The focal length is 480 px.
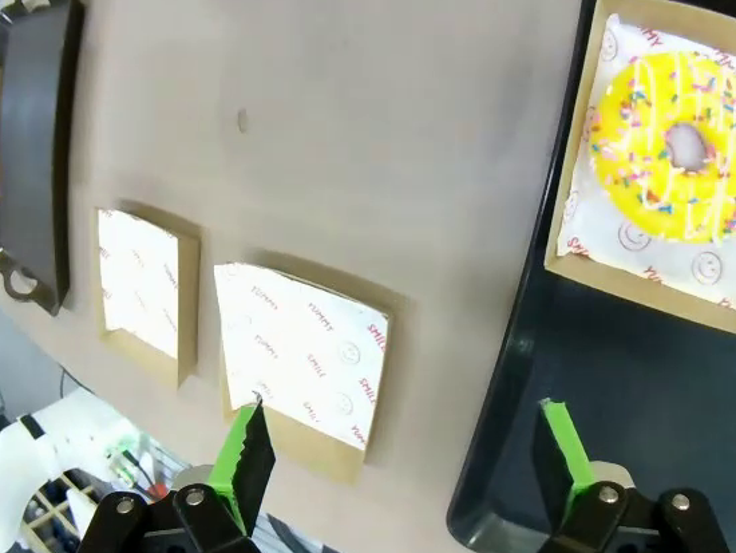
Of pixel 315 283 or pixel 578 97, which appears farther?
pixel 315 283

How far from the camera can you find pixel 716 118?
0.171 meters

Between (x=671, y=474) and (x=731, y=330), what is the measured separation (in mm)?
119

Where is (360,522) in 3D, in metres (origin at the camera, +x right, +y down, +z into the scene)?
(-0.008, 0.214, 0.385)

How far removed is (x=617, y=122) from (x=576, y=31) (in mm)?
72

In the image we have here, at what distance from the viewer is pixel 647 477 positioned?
25.6 centimetres

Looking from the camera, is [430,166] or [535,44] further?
[430,166]

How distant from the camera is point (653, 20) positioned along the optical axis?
0.602ft

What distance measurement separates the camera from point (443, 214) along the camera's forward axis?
288 mm

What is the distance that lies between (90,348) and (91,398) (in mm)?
282

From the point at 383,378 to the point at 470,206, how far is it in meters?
0.136

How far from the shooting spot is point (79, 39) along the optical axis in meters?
0.419

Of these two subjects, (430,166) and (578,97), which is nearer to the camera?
(578,97)

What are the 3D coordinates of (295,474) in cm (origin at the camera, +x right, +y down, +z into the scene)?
(-6.6, 17.6, 40.5)

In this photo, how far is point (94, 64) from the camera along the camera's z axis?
41.2cm

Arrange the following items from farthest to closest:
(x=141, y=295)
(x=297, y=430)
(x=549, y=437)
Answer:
(x=141, y=295) > (x=297, y=430) > (x=549, y=437)

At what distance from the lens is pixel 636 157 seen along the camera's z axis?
195 mm

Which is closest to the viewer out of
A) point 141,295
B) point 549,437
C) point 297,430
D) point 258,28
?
point 549,437

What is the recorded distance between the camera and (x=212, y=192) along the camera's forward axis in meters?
0.369

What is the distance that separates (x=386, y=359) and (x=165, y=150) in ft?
0.838

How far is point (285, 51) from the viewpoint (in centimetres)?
31.1

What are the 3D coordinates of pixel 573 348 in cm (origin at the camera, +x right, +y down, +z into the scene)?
(11.9, 4.2, 26.3)

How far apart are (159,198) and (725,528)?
0.519m
